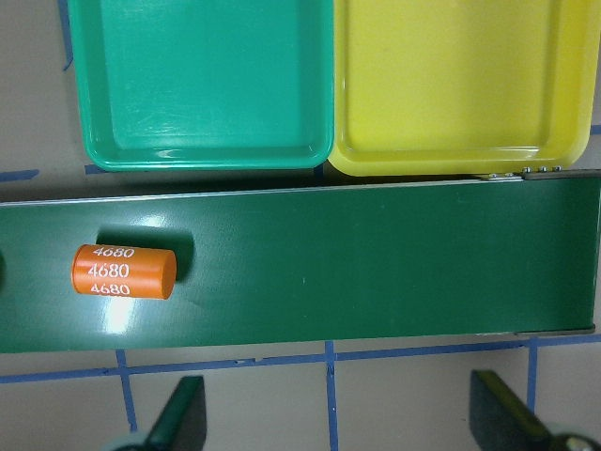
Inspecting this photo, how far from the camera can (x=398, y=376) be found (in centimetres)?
51.5

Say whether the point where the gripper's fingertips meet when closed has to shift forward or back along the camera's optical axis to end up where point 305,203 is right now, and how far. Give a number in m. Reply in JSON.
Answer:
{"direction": "forward", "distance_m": 0.245}

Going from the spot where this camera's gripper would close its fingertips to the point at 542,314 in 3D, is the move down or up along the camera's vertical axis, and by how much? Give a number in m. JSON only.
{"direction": "down", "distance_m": 0.029}

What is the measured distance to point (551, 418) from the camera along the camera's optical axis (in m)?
0.53

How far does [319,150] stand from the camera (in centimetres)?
42.9

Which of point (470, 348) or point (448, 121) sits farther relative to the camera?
point (470, 348)

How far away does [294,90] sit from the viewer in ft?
1.46

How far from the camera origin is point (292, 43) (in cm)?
43.5

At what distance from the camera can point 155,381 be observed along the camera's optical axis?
20.41 inches

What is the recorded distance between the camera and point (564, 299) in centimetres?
42.1

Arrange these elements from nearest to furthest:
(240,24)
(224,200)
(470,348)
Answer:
(224,200) < (240,24) < (470,348)

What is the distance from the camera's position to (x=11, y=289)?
1.393ft

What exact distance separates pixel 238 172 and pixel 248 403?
0.28 metres

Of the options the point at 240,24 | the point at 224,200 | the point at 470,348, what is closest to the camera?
the point at 224,200

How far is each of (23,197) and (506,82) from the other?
52.6 centimetres

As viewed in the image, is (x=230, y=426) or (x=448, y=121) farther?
(x=230, y=426)

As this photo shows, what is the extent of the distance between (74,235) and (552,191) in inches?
17.64

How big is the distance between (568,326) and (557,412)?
16.8cm

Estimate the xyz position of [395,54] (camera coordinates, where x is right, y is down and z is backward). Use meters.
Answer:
(0.094, -0.172, -0.439)

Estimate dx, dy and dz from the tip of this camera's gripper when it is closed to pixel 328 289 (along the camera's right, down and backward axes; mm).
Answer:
(13, 4, -260)

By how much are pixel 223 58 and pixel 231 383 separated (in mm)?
364

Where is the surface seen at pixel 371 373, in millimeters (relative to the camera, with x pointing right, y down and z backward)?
(81, 174, -514)

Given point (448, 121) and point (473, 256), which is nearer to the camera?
point (473, 256)

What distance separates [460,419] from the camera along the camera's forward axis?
20.75 inches

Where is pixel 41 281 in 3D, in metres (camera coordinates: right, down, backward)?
(-0.253, 0.054, -0.423)

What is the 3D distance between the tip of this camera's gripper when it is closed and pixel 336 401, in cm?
39.4

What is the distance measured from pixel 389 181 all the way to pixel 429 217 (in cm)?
7.1
